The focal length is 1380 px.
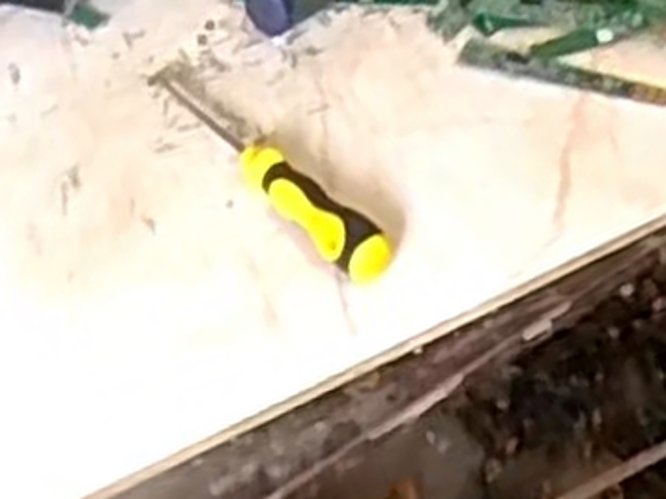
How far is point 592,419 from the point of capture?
3.272 ft

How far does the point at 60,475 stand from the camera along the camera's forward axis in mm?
480

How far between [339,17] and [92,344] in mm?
210

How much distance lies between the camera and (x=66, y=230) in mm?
560

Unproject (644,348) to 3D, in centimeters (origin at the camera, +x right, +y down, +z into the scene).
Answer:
(22.4, 7.2, 101.9)

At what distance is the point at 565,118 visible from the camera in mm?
594

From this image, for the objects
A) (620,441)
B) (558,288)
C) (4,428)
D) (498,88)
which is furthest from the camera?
(620,441)

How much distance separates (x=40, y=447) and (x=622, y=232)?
0.793 feet

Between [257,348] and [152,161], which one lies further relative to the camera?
[152,161]

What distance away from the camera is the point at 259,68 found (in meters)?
0.623

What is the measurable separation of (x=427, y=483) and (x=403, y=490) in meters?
0.018

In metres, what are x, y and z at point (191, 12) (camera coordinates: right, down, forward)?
(-0.066, -0.111, 0.647)

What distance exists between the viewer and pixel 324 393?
1.681ft

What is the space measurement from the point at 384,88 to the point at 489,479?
43.6cm

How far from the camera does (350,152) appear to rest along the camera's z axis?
0.584 m

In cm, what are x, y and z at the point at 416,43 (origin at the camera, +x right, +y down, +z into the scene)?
(3.7, -9.2, 62.8)

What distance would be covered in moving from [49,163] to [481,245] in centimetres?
18.6

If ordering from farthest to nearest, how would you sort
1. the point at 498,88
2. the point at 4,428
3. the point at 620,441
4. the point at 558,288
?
the point at 620,441, the point at 498,88, the point at 558,288, the point at 4,428

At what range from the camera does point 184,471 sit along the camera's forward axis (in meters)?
0.495

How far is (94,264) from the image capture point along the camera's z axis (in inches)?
21.59

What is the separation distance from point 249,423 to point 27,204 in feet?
0.473

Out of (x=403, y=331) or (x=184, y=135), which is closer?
(x=403, y=331)

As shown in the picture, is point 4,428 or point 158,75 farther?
point 158,75
